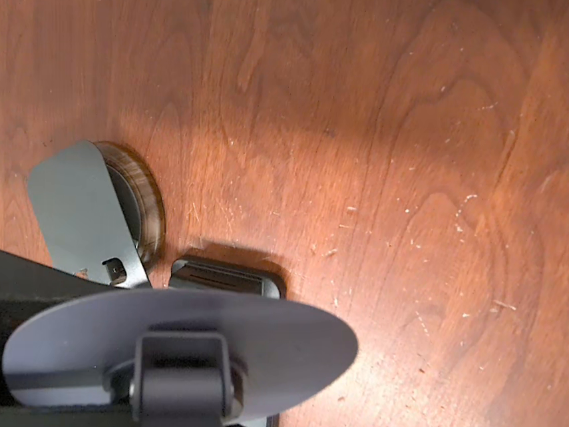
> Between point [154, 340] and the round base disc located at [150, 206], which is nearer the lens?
Should be point [154, 340].
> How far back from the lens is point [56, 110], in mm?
I'd say 283 mm.
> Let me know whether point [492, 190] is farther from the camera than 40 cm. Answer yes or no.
No.
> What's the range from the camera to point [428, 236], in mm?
Close to 219 mm.
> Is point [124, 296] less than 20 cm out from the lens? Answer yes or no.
Yes.
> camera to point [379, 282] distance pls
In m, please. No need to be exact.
0.23 m from the camera.
